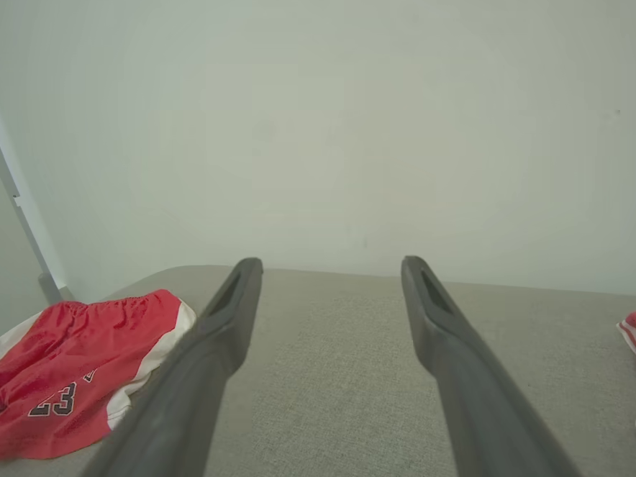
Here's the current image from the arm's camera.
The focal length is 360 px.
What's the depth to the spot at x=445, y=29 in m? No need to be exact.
0.49 m.
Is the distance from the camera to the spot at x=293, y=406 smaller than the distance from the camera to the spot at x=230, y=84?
Yes.
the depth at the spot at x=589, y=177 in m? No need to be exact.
0.46 m.
